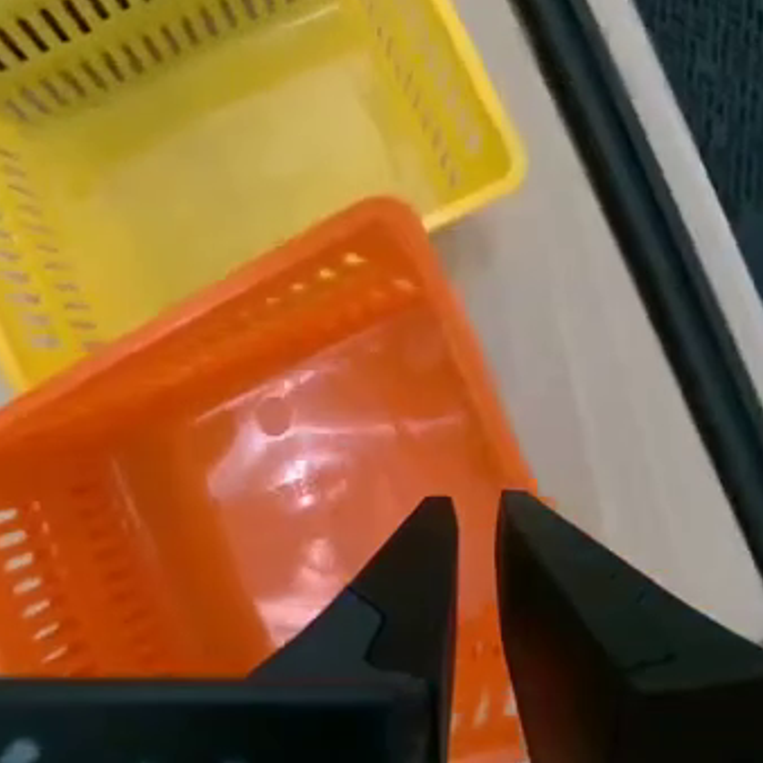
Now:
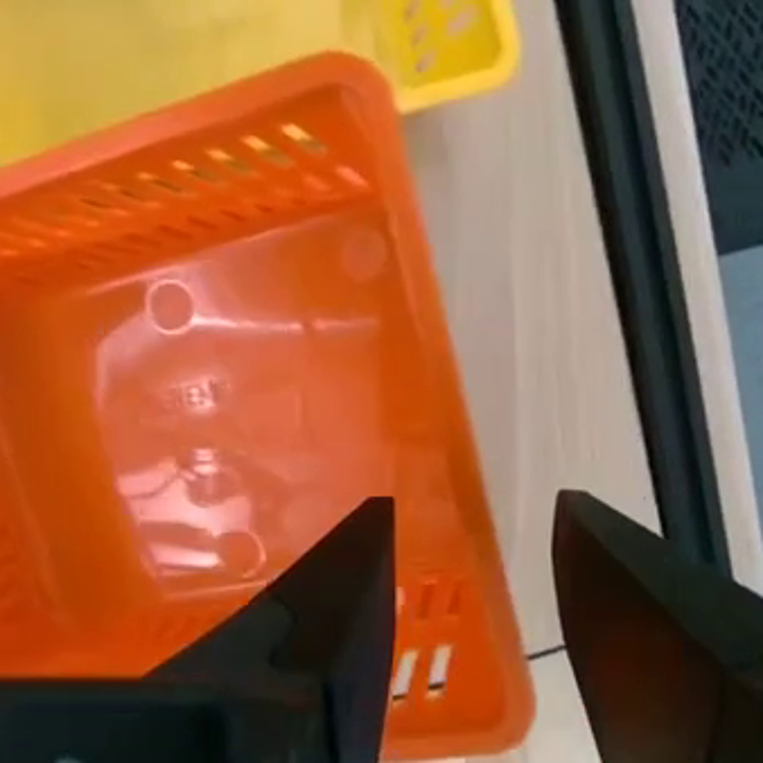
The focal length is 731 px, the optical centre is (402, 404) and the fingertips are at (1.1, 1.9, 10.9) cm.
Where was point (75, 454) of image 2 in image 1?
[209, 558]
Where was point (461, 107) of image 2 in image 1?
[489, 208]
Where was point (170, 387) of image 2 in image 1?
[281, 488]
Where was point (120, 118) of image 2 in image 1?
[215, 279]
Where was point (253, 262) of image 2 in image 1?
[337, 368]
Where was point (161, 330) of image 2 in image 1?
[268, 438]
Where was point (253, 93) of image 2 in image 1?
[317, 238]
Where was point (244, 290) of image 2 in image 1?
[332, 393]
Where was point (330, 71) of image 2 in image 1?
[373, 211]
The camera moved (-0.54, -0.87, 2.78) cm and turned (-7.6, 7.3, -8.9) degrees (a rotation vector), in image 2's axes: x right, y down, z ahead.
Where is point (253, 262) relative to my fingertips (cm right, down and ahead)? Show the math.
Match in image 1: (337, 368)
Lens distortion: small
Without the rotation = (337, 368) rotated by (7.6, -7.3, 8.9) degrees = (254, 251)
Disparity in y = 251 - 262 = -11 px
Pixels from centre = 251 - 404 = -153 px
Depth = (focal length * move down - pixels from centre * move ahead) / disparity = (731 * (-0.87) - (-153) * 2.78) / (-11) = (-635.97 - (-425.34)) / (-11) = -210.63 / (-11) = 19.1 cm
Right of the camera = (x - centre x) * depth / focal length = (253 - 402) * 19.1 / 731 = -3.9 cm
Down from the camera = (y - centre y) * depth / focal length = (262 - 404) * 19.1 / 731 = -3.7 cm
Offset = (right, down, depth) - fingertips = (-3.9, -3.7, 19.1) - (1.1, 1.9, 10.9) = (-5.0, -5.6, 8.2) cm
Between the fingers? no
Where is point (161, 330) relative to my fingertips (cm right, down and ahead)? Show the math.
Match in image 1: (268, 438)
Lens distortion: small
Without the rotation = (268, 438) rotated by (7.6, -7.3, 8.9) degrees = (172, 311)
Disparity in y = 311 - 330 = -19 px
Pixels from centre = 311 - 404 = -93 px
Depth = (focal length * move down - pixels from centre * move ahead) / disparity = (731 * (-0.87) - (-93) * 2.78) / (-19) = (-635.97 - (-258.54)) / (-19) = -377.43 / (-19) = 19.9 cm
Right of the camera = (x - centre x) * depth / focal length = (161 - 402) * 19.9 / 731 = -6.6 cm
Down from the camera = (y - centre y) * depth / focal length = (330 - 404) * 19.9 / 731 = -2.0 cm
Offset = (right, down, depth) - fingertips = (-6.6, -2.0, 19.9) - (1.1, 1.9, 10.9) = (-7.7, -3.9, 9.0) cm
Between the fingers? no
